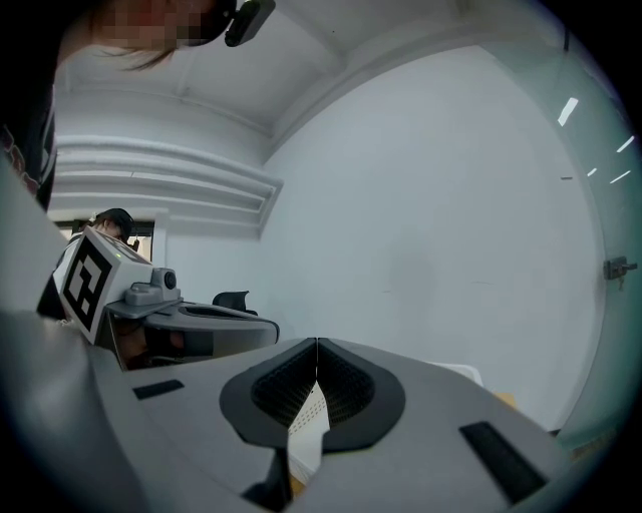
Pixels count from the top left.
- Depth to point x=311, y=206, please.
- 41.9 inches
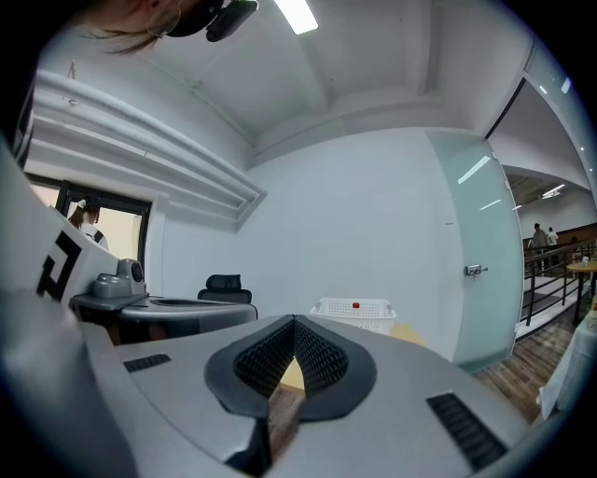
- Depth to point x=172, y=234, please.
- 44.4 inches
